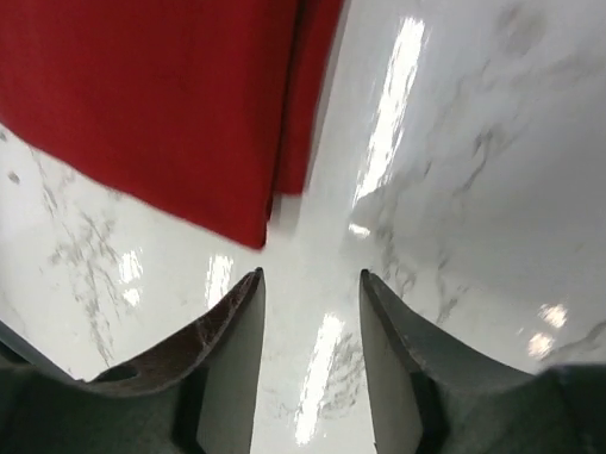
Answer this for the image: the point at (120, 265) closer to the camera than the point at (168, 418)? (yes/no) No
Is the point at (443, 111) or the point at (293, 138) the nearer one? The point at (443, 111)
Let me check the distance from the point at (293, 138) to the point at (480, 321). 0.090 m
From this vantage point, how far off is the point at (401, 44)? 0.139 m
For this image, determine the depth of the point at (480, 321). 0.156 m
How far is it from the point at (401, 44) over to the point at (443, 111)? 0.024 m
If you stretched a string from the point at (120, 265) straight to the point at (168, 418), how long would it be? 0.215 m
